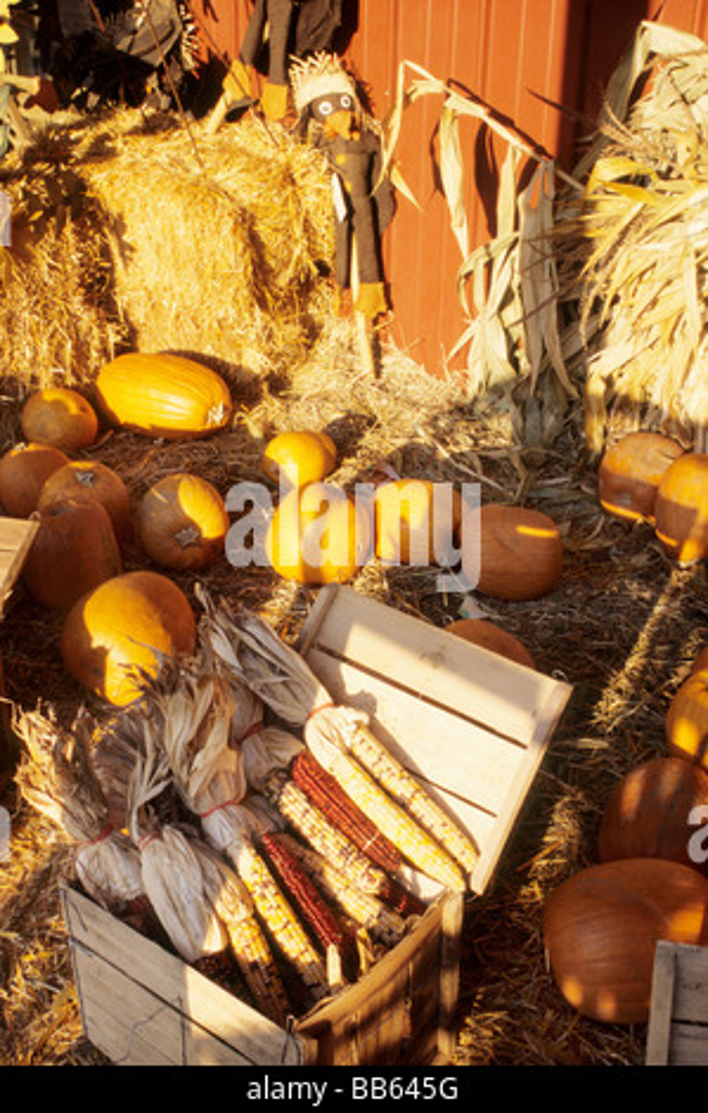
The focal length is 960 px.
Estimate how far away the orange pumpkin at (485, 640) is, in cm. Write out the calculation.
Opposite edges: (446, 627), (533, 666)
True size ≈ 33.9 cm
Apparent size = √((533 − 446)² + (666 − 627)²) = 95 px
Depth = focal length × true size ÷ apparent size = 960 × 33.9 ÷ 95 = 342.6 cm
